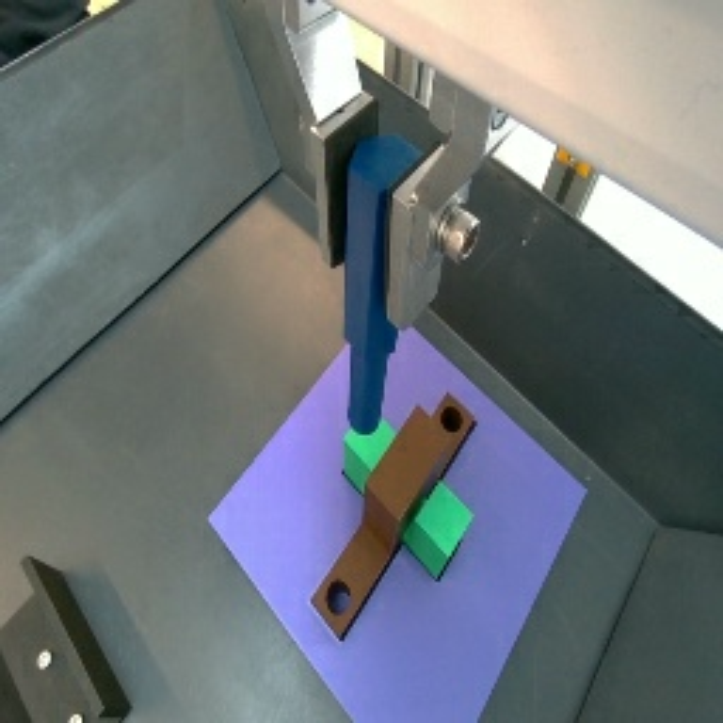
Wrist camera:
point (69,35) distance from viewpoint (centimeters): 45.5
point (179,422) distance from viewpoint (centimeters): 45.9
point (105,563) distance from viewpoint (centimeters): 40.4
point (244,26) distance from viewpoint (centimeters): 53.9
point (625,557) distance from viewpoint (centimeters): 40.9
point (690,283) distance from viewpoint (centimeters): 42.2
